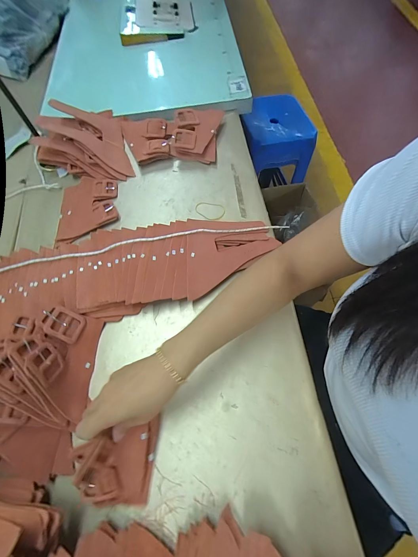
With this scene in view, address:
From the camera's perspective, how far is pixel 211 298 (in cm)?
46.3

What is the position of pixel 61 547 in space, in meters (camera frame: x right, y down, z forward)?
(-0.170, 0.310, 0.302)

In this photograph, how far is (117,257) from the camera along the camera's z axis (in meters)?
0.48

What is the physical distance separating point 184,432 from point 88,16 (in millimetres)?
1375

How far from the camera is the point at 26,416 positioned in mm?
357

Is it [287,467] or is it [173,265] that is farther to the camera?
[173,265]

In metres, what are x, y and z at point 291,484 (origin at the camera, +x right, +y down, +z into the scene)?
(0.110, 0.273, 0.348)

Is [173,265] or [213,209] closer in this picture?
[173,265]

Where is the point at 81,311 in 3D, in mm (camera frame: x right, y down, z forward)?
(-214, 55, 440)

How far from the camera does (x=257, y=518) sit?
336 mm

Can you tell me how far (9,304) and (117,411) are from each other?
0.33 m

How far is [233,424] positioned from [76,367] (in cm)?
25.9

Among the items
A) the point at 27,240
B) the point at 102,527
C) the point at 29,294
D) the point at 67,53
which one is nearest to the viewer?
the point at 102,527

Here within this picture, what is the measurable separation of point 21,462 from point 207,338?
1.020 feet

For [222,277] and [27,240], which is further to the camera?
[27,240]

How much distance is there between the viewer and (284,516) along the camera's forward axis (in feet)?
1.10

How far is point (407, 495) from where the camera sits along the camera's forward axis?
0.19m

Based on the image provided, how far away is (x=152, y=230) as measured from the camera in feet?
1.66

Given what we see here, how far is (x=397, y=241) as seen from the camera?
0.689 feet

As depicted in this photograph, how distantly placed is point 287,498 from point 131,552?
201 millimetres

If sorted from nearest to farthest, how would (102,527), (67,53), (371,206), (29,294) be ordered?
(371,206) → (102,527) → (29,294) → (67,53)

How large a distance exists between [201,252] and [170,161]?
268 mm

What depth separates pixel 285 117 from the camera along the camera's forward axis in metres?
0.96
